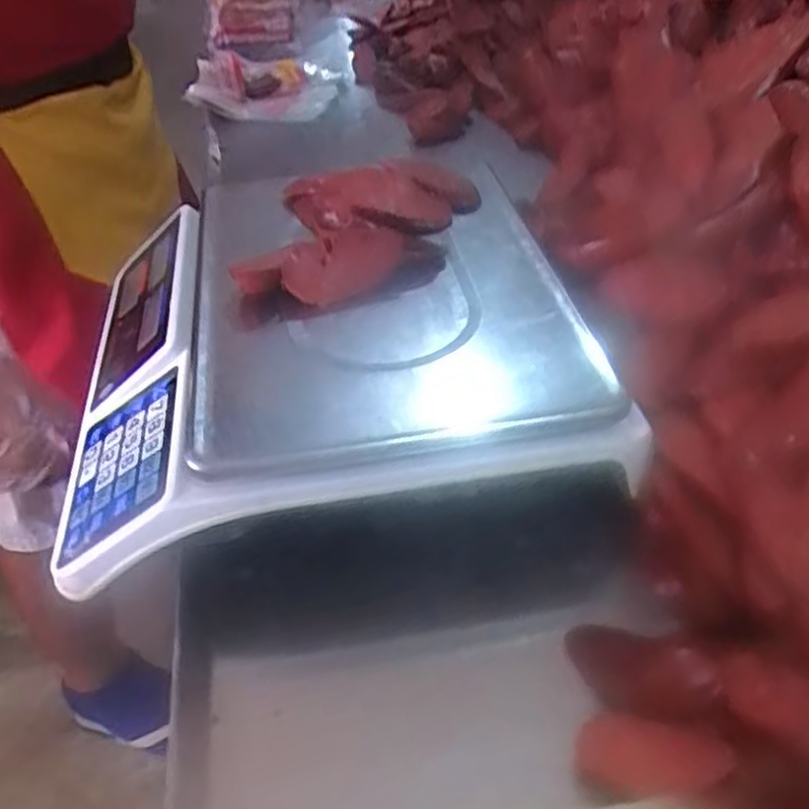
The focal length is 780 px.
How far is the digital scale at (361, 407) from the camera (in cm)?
51.8
